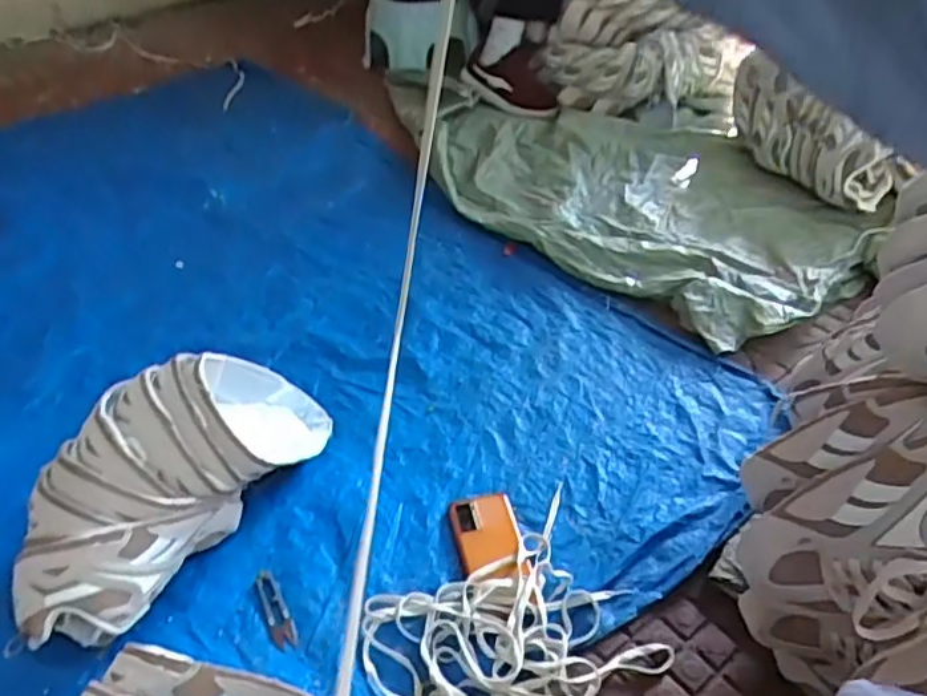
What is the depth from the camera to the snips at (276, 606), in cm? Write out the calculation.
Opposite edges: (262, 571), (287, 646)
Actual size across the view ~ 8.8 cm
Size in pixels = sqrt((287 - 262)**2 + (646 - 571)**2) = 79 px
Focal length ~ 750 px
Distance = focal length * actual size / size in pixels = 750 * 8.8 / 79 = 83.5 cm
